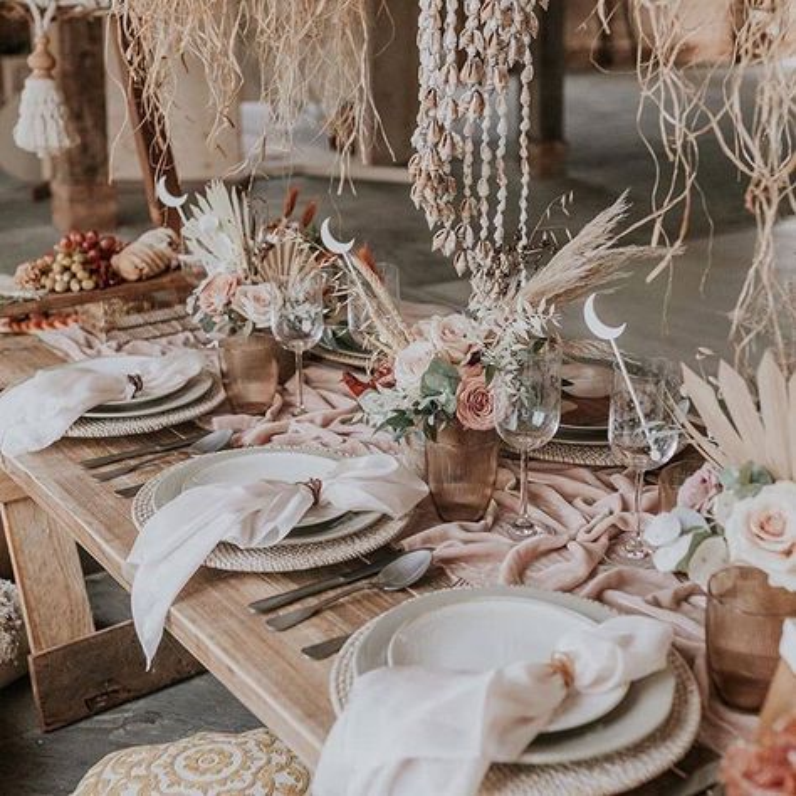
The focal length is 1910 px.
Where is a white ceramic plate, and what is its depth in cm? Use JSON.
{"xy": [551, 744], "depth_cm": 160.2}
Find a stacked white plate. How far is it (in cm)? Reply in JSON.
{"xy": [514, 640], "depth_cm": 177.7}
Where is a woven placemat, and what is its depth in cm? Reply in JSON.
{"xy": [277, 551], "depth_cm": 196.8}
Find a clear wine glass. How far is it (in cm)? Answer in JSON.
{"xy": [642, 437], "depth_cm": 196.7}
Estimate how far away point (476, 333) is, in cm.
208.1
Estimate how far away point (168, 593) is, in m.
1.912
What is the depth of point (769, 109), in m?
1.702
